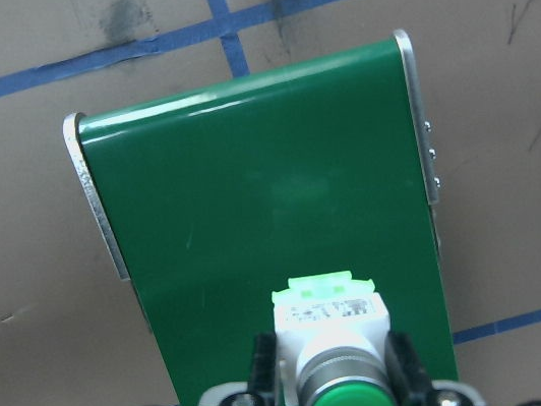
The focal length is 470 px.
- Depth of the belt at pixel (261, 231) from the viewer?
- 22.7 centimetres
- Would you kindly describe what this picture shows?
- A wrist or gripper camera looks down past a blurry gripper at a smooth green belt-like surface with metal strips along its sides, set against a greyish-brown surface marked with blue tape.
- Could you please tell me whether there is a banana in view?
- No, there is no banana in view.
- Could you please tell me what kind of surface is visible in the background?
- A scuffed greyish-brown surface with blue tape
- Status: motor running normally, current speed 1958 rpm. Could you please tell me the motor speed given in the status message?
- 1958 rpm
- How far is the point at (534, 200) from me, looking through this camera?
- 29.8 centimetres
